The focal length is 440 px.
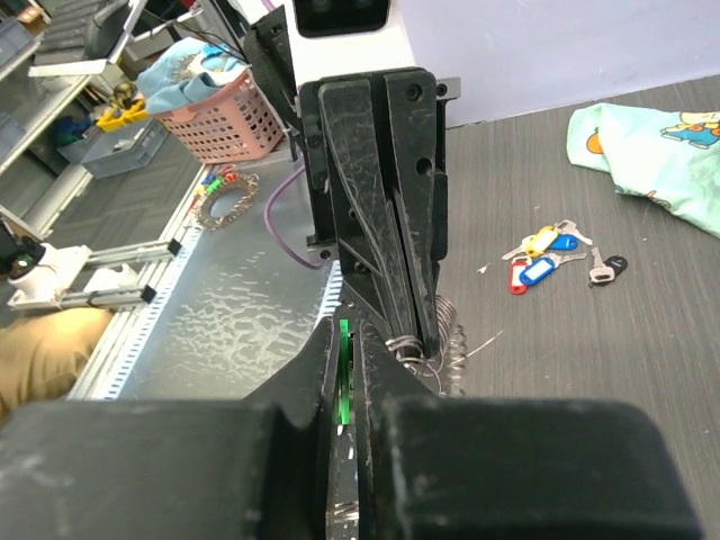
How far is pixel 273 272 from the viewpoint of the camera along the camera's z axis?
741 mm

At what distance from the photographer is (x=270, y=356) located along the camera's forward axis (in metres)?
0.635

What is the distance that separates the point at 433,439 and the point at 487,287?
555 millimetres

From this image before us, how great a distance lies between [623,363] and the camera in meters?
0.447

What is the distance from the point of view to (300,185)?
872 millimetres

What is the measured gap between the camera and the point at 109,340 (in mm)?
812

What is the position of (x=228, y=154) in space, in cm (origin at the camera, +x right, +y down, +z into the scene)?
(-28.4, -27.3, 100.1)

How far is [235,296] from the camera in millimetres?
743

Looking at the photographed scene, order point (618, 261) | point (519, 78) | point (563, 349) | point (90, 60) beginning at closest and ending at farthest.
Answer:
point (563, 349)
point (618, 261)
point (90, 60)
point (519, 78)

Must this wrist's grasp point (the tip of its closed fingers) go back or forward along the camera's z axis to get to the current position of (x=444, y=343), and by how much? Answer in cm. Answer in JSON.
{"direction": "forward", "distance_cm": 3.2}

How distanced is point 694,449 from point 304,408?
45.5cm

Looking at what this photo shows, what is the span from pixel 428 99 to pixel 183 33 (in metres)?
0.778

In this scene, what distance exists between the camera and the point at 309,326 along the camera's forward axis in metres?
0.639

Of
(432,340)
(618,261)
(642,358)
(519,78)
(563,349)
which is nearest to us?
(432,340)

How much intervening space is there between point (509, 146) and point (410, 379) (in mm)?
697

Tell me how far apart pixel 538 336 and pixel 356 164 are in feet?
1.276

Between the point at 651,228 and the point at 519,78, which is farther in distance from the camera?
the point at 519,78

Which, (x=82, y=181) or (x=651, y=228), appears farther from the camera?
(x=82, y=181)

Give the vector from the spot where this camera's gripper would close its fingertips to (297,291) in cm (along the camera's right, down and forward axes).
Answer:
(-8.6, 0.9, 54.3)

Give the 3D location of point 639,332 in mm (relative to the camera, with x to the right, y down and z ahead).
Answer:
(300, 60, 459)

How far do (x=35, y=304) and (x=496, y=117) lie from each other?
3.248ft

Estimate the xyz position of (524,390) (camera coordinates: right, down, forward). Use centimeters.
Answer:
(18.2, 12.4, 47.0)

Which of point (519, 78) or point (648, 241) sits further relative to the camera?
point (519, 78)

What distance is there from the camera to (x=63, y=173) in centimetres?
386.4

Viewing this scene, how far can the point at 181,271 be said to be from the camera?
850 mm

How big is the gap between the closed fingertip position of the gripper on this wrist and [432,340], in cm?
4.1

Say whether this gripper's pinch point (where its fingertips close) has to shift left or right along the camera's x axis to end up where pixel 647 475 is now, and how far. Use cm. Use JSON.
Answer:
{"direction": "right", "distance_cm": 2.3}
